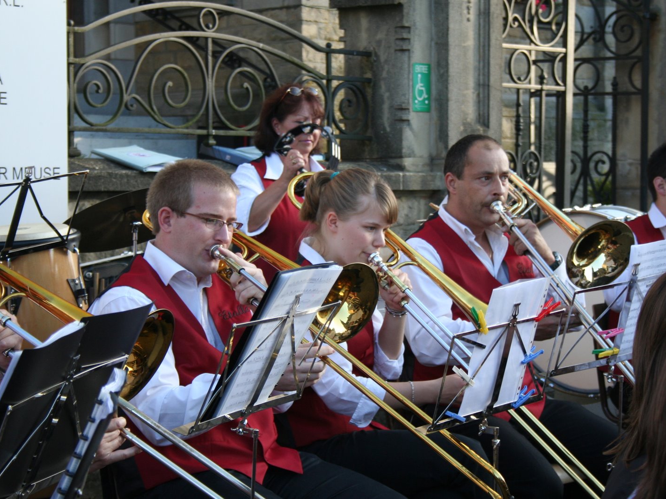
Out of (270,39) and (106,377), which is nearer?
(106,377)

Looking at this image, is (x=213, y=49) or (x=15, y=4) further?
(x=213, y=49)

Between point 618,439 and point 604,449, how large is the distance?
174 centimetres

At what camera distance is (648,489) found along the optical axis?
3.43 m

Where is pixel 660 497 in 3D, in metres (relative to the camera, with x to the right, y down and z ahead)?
(0.65, 0.49, 3.38)

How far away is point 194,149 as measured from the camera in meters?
13.5

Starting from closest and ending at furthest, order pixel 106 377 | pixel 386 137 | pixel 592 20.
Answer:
pixel 106 377 → pixel 386 137 → pixel 592 20

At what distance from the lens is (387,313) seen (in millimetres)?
6247

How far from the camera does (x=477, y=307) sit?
234 inches

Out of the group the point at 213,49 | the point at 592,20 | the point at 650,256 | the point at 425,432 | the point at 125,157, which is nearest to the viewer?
the point at 425,432

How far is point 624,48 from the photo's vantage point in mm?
15820

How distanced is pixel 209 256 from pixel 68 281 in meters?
1.43

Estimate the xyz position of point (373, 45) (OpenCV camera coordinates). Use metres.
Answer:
(0.29, -1.46, 12.18)

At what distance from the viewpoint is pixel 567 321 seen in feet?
19.3

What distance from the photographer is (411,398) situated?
6.05 metres

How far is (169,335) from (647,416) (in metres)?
1.69

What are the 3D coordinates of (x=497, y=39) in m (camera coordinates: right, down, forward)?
(1.20, -1.53, 12.37)

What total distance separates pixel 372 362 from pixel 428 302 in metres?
0.49

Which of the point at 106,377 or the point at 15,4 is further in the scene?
the point at 15,4

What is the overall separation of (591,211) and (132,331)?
6.22 meters

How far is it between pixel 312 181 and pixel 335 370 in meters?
1.51

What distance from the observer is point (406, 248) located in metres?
6.70

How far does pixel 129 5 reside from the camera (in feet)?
55.3
